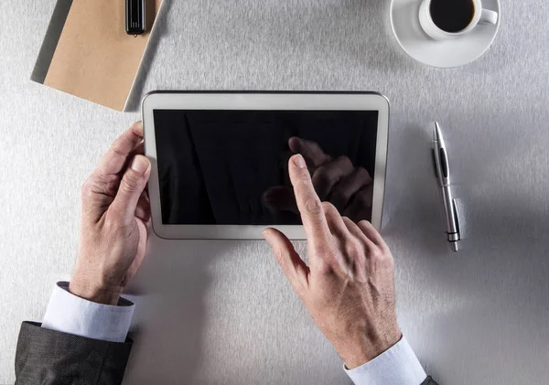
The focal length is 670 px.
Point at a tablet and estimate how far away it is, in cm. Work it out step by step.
Location: (255, 155)
Edge pixels: (153, 168), (385, 148)
Apparent size = √((385 − 153)² + (168 − 148)²) = 233 px
Real size ≈ 23.6 cm
Distance = focal length × real size ÷ apparent size = 670 × 23.6 ÷ 233 = 67.9 cm
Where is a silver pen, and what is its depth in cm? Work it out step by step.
Location: (446, 188)
Edge pixels: (435, 122), (456, 251)
Apparent size = √((456 − 435)² + (251 − 122)²) = 131 px
Real size ≈ 13.5 cm
Distance = focal length × real size ÷ apparent size = 670 × 13.5 ÷ 131 = 69.0 cm
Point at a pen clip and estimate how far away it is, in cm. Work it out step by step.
Location: (457, 219)
Edge pixels: (453, 199), (459, 240)
Apparent size = √((459 − 453)² + (240 − 199)²) = 41 px
Real size ≈ 4.2 cm
Distance = focal length × real size ÷ apparent size = 670 × 4.2 ÷ 41 = 68.6 cm
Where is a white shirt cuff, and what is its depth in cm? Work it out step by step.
Location: (87, 315)
Edge pixels: (47, 308), (129, 325)
Apparent size = √((129 − 47)² + (325 − 308)²) = 84 px
Real size ≈ 8.8 cm
Distance = focal length × real size ÷ apparent size = 670 × 8.8 ÷ 84 = 70.2 cm
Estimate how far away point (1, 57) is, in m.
0.715
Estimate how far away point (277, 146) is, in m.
0.677
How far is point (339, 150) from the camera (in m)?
0.675
